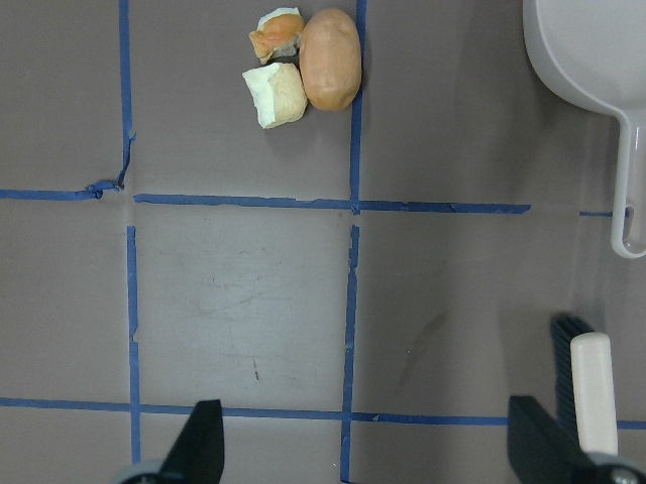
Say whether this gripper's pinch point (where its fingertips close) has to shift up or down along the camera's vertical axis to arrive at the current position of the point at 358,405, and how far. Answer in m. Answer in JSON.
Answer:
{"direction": "down", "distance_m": 0.123}

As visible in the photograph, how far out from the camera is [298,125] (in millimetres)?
482

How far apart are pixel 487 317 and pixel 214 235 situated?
0.305 m

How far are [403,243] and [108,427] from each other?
39.1 cm

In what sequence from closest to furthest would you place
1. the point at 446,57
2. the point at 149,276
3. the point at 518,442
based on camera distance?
1. the point at 518,442
2. the point at 446,57
3. the point at 149,276

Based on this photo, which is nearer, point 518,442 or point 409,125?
point 518,442

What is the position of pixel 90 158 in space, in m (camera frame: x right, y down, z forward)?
(-0.247, -0.089, 0.491)

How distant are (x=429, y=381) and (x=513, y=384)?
92 millimetres

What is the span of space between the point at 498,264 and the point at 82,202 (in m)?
0.447

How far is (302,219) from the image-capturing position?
0.495m

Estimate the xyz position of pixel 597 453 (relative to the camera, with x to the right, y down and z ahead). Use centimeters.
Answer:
(26.7, 20.6, 45.8)

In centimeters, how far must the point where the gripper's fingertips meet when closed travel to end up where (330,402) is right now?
38.1

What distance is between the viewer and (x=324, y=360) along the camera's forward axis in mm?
515

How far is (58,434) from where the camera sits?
1.752ft

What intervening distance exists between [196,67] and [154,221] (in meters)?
0.166

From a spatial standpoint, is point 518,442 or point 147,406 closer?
point 518,442

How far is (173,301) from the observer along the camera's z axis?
0.510 meters

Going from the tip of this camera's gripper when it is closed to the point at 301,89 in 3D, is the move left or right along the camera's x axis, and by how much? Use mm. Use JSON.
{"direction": "left", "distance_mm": 35}

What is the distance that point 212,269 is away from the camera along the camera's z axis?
19.86 inches

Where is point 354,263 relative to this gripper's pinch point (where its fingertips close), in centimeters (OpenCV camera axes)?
(1.9, -3.6, 34.0)

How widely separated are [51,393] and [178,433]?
5.87 inches

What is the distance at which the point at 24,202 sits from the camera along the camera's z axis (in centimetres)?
49.9

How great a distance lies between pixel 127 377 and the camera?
523mm

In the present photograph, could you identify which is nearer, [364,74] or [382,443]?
[364,74]

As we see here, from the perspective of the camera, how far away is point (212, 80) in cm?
47.8

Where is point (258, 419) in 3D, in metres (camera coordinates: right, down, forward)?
(-0.075, 0.198, 0.527)

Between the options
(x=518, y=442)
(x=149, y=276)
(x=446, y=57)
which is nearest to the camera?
(x=518, y=442)
